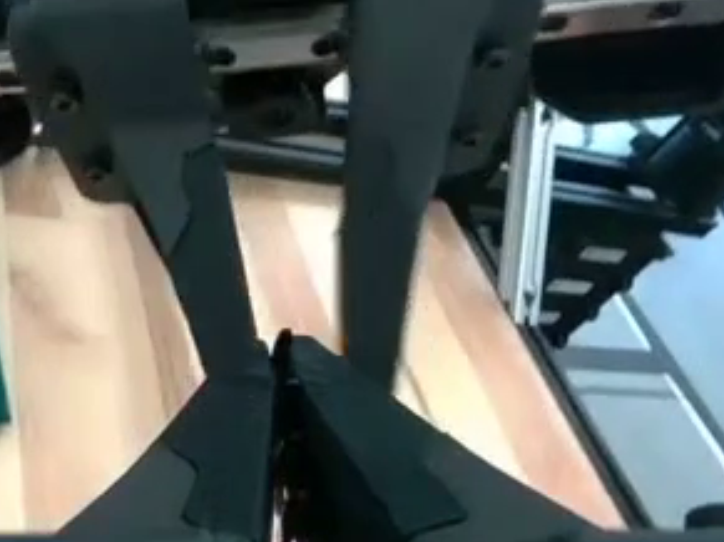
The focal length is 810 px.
Prompt: dist point column 556, row 73 to point column 454, row 78 (millimetres)? Just the number.
Response: 57

Prompt: In this picture, how far from the camera is point column 483, row 55 (millimetres)? Just the number.
Response: 135

Prompt: If you stretched a string from point column 702, row 473 straight to point column 511, row 55, how long would it be (millimetres)? Just the number.
Response: 1890

